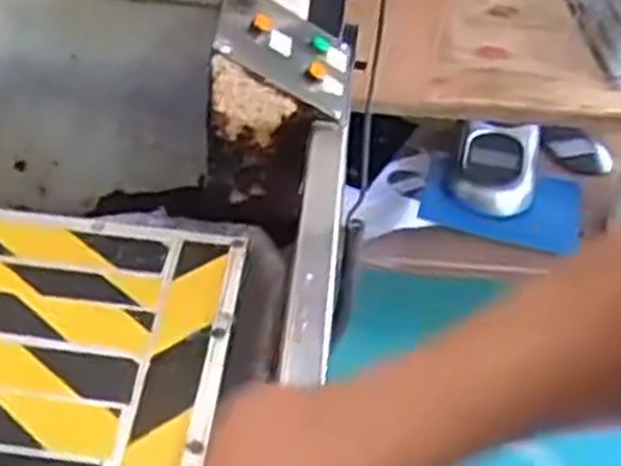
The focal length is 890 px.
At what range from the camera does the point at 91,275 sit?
0.687 meters

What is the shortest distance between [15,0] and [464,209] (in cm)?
110.8

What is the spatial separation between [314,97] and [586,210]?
115.3 centimetres

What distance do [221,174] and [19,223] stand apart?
0.594 feet

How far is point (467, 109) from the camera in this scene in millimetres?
1451

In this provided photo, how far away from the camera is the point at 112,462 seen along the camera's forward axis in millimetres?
572

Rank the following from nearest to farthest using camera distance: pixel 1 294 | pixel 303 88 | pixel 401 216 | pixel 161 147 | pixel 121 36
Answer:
pixel 1 294 < pixel 303 88 < pixel 121 36 < pixel 161 147 < pixel 401 216

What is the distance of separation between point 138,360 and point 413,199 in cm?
120.9

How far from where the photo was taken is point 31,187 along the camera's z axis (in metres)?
0.993

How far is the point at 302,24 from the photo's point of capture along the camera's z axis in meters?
0.825

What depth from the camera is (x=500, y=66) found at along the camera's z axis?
1538 mm

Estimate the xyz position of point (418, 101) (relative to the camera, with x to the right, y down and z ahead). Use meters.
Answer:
(0.180, -0.220, 1.483)

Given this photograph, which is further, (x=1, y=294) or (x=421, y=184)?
(x=421, y=184)

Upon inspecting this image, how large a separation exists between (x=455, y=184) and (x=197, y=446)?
1280 mm

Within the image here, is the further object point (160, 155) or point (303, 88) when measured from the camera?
point (160, 155)

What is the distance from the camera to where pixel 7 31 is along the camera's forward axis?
0.849m

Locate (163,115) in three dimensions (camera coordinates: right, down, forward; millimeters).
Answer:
(-153, -122, 915)

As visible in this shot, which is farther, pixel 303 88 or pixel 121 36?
pixel 121 36

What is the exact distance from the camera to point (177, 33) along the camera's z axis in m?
0.842

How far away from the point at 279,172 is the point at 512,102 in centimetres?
74.5

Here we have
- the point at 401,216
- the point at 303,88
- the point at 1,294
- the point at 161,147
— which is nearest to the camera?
the point at 1,294

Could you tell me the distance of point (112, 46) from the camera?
33.64 inches

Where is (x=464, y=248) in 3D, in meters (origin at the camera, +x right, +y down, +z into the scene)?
(0.292, 0.027, 1.716)
